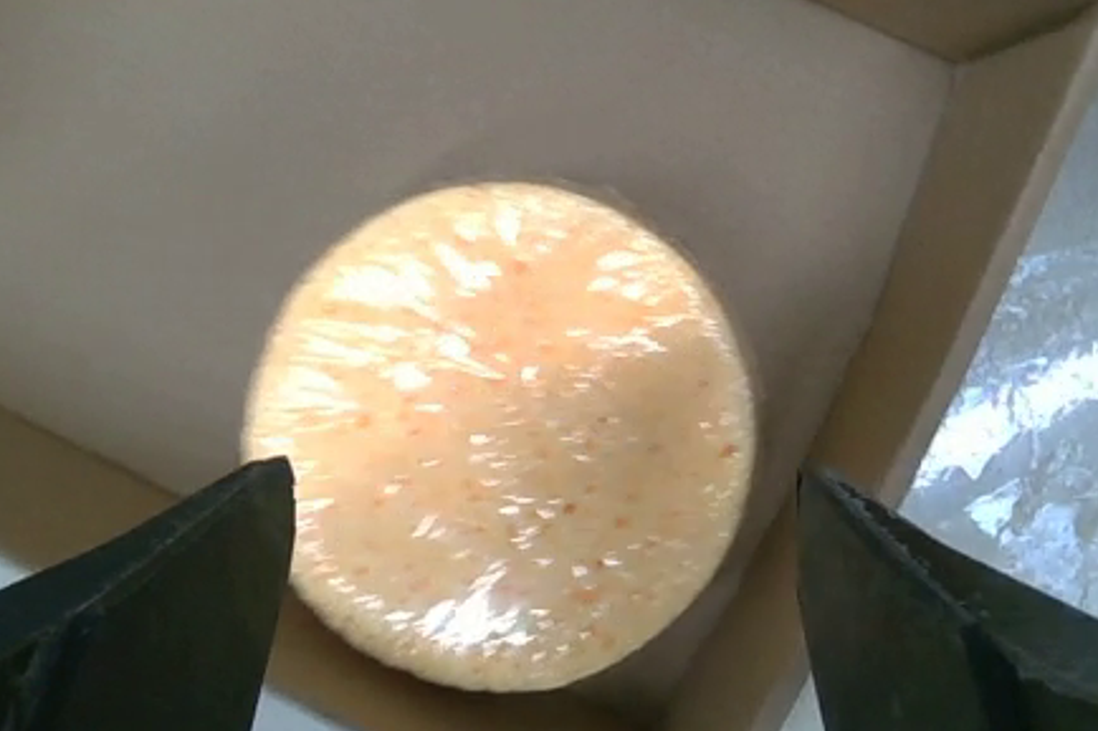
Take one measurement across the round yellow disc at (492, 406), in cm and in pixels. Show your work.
True span ≈ 10.2 cm
Opposite edges: (412, 198), (596, 672)
Span in the image = √((596 − 412)² + (672 − 198)²) = 508 px
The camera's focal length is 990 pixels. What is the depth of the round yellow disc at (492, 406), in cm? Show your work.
Depth = focal length × true span ÷ span in the image = 990 × 10.2 ÷ 508 = 19.9 cm
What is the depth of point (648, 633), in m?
0.192
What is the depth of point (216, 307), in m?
0.252
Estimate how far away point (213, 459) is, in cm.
25.3
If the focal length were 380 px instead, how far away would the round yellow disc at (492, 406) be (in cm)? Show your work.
Depth = focal length × true span ÷ span in the image = 380 × 10.2 ÷ 508 = 7.6 cm
